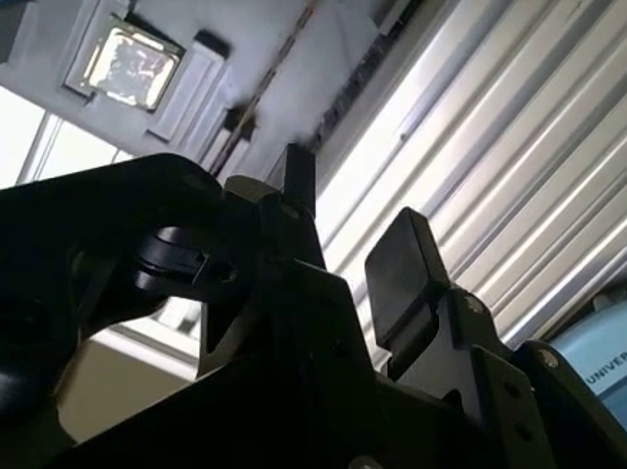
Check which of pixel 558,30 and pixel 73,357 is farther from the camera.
pixel 558,30
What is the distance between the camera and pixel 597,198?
31.6 centimetres
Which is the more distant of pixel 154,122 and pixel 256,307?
pixel 154,122
